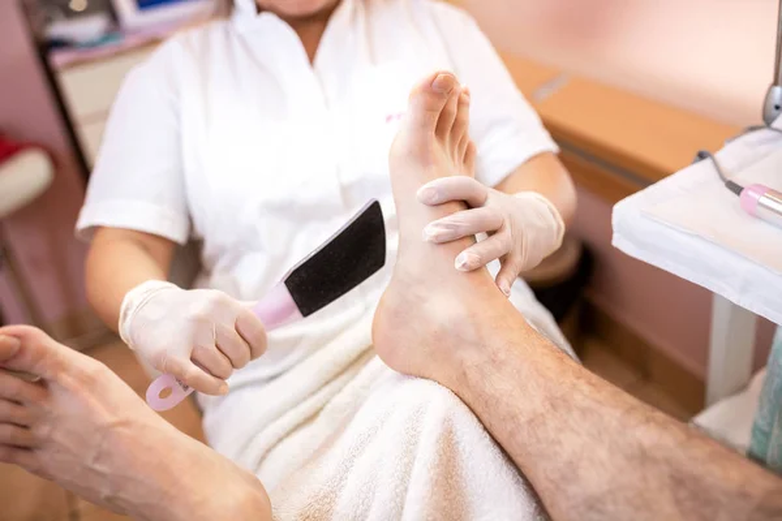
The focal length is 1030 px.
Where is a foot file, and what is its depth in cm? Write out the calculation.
Pixel: (308, 287)
Edge pixels: (151, 407), (383, 227)
Apparent size = sqrt((383 - 151)^2 + (407 - 227)^2) = 294 px
Real size: about 25.3 cm
Distance = focal length * real size / apparent size = 1030 * 25.3 / 294 = 88.6 cm
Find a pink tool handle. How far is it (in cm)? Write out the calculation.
Pixel: (271, 321)
Edge pixels: (150, 405), (292, 297)
Apparent size = sqrt((292 - 150)^2 + (405 - 297)^2) = 178 px
Real size: about 15.3 cm
Distance = focal length * real size / apparent size = 1030 * 15.3 / 178 = 88.5 cm
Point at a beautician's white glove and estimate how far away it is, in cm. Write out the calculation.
Pixel: (190, 332)
Edge pixels: (120, 310), (262, 353)
Apparent size = sqrt((262 - 120)^2 + (353 - 310)^2) = 148 px
Real size: about 12.8 cm
Distance = focal length * real size / apparent size = 1030 * 12.8 / 148 = 89.1 cm
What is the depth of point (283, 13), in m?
1.077
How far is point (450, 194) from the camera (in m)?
0.884
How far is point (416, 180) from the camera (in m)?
0.895
